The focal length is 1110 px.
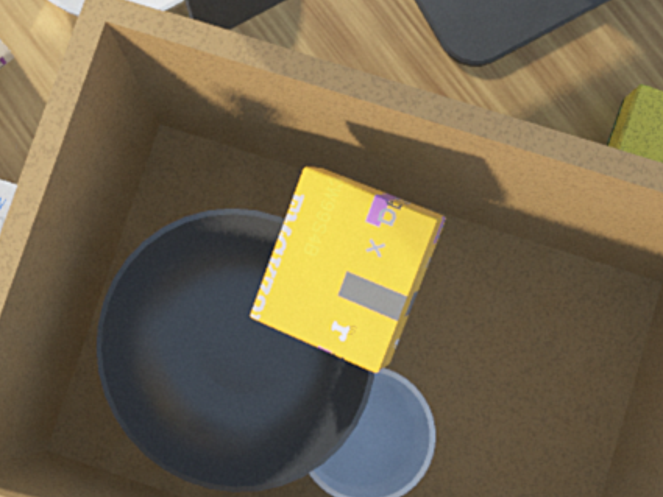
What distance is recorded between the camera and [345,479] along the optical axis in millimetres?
729

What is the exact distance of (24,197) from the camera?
20.93 inches

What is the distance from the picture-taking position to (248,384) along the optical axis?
25.60 inches

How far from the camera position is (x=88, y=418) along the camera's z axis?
2.403 feet

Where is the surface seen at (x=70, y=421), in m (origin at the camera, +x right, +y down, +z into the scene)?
(-0.173, 0.115, 0.732)

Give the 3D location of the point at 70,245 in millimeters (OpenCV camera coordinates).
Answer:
(-146, -2, 618)

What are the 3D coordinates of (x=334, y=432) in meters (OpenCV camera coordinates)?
(0.001, 0.101, 0.616)

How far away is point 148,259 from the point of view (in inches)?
24.53

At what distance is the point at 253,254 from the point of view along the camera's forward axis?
2.096ft

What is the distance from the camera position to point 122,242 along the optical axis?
0.748m

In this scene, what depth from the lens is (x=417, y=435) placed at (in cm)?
71.1

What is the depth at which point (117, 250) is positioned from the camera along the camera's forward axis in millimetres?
747
